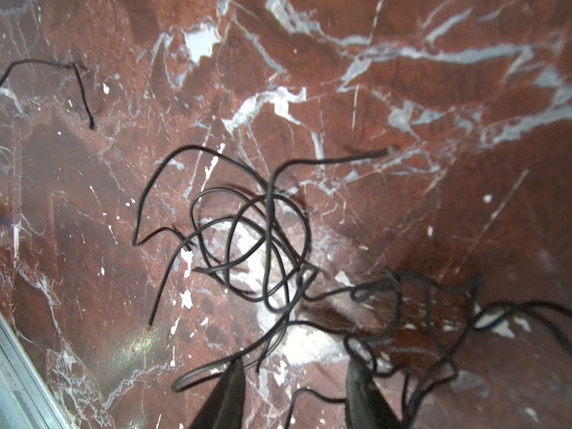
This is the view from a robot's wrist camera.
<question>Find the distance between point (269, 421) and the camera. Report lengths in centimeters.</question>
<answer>It's 13.3 centimeters away.</answer>
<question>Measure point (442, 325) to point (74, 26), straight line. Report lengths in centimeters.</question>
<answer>roughly 25.1 centimeters</answer>
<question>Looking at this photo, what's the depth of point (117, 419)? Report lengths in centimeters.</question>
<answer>It's roughly 20.7 centimeters from the lens.</answer>
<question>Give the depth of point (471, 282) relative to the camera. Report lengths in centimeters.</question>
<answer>8.5 centimeters, roughly.</answer>
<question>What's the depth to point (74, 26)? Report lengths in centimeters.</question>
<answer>Approximately 16.9 centimeters.</answer>
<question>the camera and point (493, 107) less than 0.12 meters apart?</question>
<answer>yes</answer>
